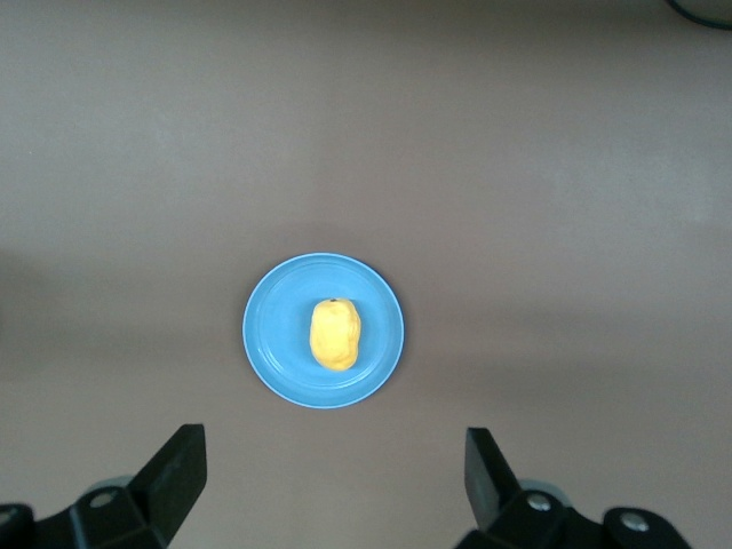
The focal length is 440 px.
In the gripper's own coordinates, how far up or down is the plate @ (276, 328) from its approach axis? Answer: Move 5.3 centimetres down.
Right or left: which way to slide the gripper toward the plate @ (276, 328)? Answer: Left, no doubt.
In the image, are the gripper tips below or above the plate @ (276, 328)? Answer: The gripper tips appear below the plate @ (276, 328) in the image.
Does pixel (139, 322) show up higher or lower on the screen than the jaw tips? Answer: In the image, pixel (139, 322) appears higher than the jaw tips.
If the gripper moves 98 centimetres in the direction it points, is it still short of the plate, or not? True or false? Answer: False
